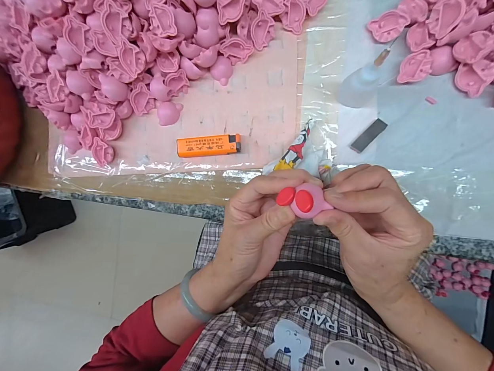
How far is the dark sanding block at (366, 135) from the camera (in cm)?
25.5
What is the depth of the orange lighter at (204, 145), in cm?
28.5
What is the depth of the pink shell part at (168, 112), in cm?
29.6
